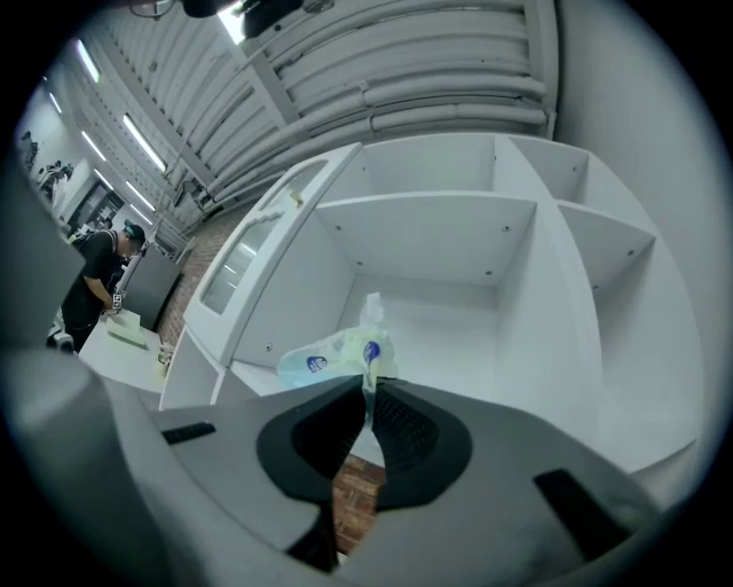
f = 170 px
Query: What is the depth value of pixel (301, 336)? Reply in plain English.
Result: Pixel (301, 336) is at a depth of 331 mm.
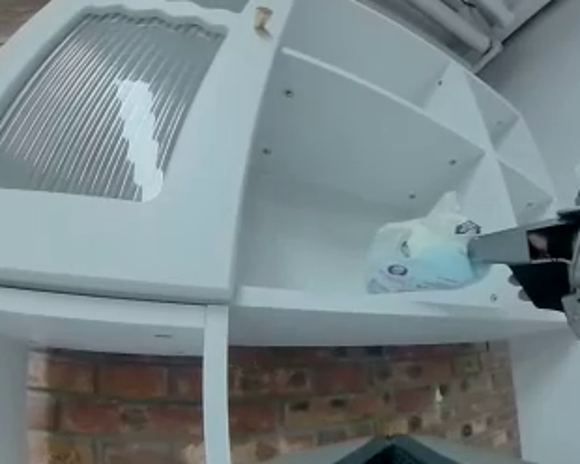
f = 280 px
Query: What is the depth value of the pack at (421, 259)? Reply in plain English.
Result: The pack at (421, 259) is at a depth of 247 mm.
